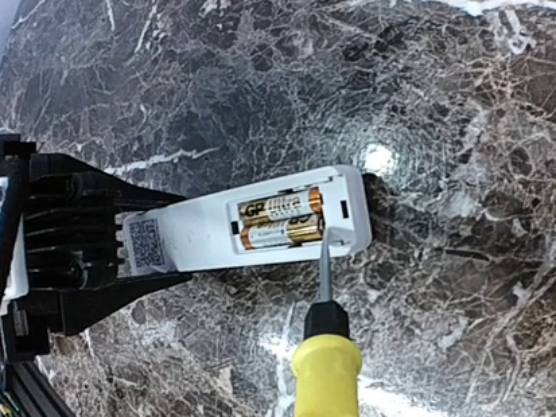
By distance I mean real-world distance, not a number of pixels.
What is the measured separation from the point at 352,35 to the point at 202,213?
11.0cm

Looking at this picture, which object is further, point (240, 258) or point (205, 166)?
point (205, 166)

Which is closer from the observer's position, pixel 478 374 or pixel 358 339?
pixel 478 374

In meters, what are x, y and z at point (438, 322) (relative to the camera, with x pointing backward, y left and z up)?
(-0.166, -0.061, -0.044)

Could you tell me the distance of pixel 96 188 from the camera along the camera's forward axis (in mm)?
131

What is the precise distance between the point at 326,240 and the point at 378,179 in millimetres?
37

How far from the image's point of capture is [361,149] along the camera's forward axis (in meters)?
0.20

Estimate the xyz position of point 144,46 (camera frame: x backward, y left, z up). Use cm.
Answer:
(-31.5, 9.9, 11.8)

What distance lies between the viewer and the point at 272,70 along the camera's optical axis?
0.23 m

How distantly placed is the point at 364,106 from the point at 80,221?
127 mm

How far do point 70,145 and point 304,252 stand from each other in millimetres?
278

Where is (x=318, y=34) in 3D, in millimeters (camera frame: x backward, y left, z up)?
(-216, -19, 86)

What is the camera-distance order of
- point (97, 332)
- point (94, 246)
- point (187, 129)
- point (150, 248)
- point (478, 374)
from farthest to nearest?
point (97, 332) > point (187, 129) > point (150, 248) > point (478, 374) > point (94, 246)

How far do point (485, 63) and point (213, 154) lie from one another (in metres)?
0.15

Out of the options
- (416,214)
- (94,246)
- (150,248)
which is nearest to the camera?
(94,246)

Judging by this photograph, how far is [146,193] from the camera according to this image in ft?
0.77

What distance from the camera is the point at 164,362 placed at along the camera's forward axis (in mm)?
267

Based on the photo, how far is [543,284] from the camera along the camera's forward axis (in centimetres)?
14.2

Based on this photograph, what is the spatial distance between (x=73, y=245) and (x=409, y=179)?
127 millimetres

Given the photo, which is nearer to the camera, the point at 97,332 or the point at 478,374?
the point at 478,374

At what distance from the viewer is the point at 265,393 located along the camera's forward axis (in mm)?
216

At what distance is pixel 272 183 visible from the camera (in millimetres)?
196

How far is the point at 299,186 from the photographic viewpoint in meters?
0.19
